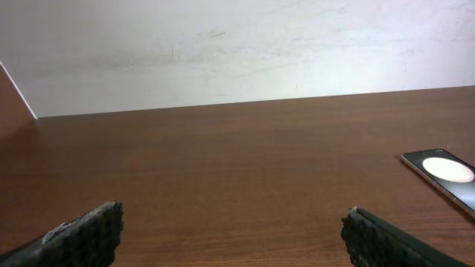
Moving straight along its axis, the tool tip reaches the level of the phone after 20.9cm.
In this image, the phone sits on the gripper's right.
